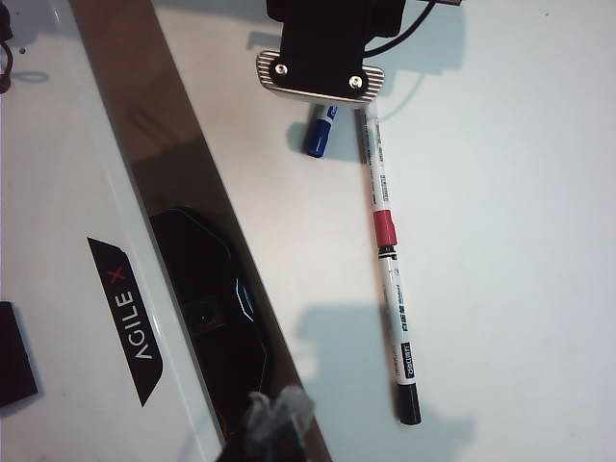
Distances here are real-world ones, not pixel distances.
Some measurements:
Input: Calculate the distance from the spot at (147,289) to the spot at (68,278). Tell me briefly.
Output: Around 6.8 cm.
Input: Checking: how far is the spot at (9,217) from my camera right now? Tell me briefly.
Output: Close to 38.8 cm.
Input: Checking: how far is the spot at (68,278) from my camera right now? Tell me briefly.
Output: Its depth is about 38.0 cm.
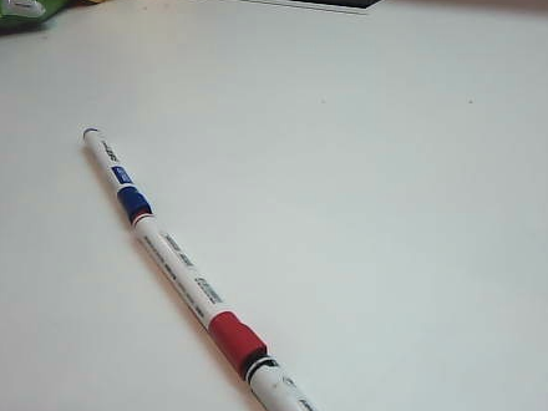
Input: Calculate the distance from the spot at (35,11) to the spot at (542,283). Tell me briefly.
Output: Around 73.9 cm.
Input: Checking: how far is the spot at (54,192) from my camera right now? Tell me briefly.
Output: Close to 42.1 cm.
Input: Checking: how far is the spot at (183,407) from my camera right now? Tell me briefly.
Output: Its depth is about 24.7 cm.
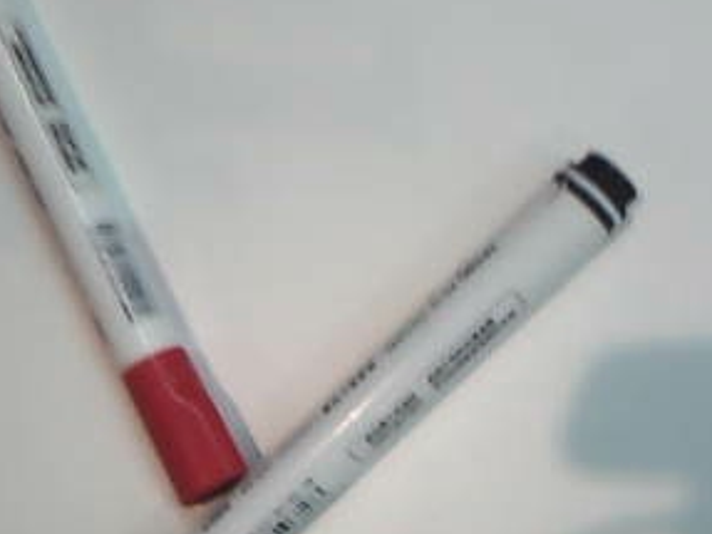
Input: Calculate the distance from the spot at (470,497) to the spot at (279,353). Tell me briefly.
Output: Around 5.0 cm.
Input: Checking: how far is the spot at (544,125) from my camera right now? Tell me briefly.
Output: Close to 23.9 cm.
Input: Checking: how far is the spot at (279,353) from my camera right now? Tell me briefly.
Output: Its depth is about 24.0 cm.
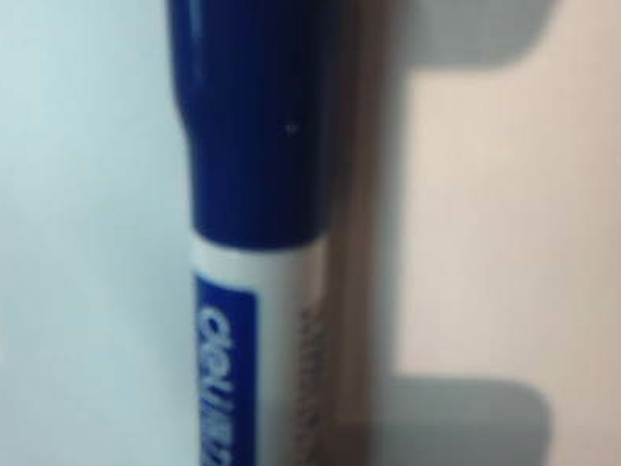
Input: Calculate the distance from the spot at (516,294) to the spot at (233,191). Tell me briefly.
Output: Around 3.9 cm.
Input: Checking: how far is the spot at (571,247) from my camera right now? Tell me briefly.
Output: Close to 8.3 cm.
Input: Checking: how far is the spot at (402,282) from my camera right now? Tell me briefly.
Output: Its depth is about 8.8 cm.
